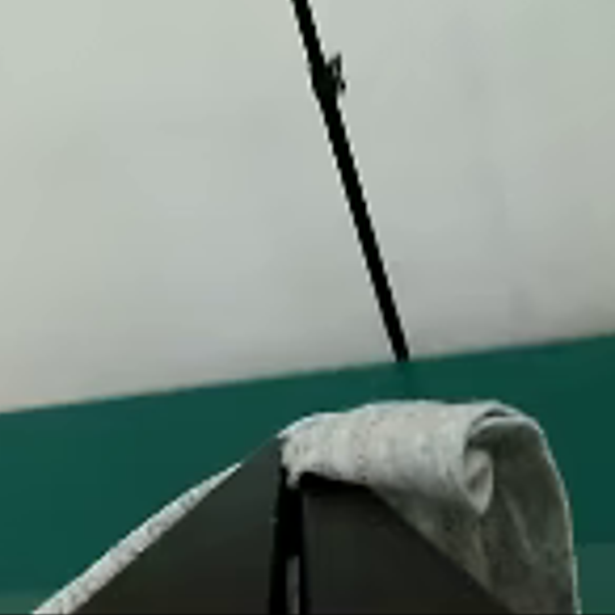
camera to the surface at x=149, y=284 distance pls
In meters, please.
Approximately 1.048 m.
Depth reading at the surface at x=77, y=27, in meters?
Approximately 0.885 m.
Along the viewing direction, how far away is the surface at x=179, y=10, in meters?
Approximately 0.871 m.
